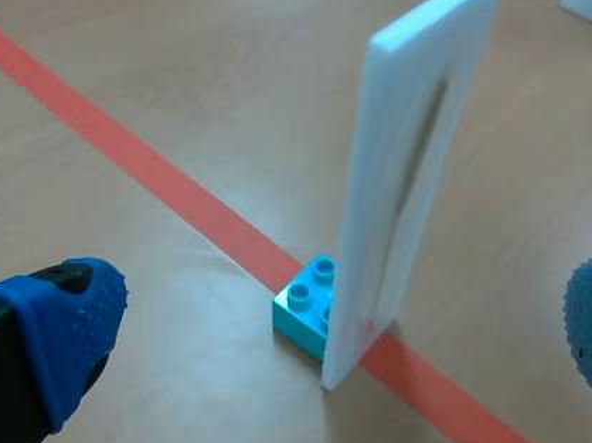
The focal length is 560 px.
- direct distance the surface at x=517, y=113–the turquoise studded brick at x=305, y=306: 8 in
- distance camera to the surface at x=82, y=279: 4 in
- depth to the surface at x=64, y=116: 12 in
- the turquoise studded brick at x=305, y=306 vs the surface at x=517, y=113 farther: The surface at x=517, y=113
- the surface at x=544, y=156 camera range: 12 in
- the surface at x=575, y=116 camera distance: 13 in
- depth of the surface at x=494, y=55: 14 in
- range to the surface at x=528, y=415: 8 in
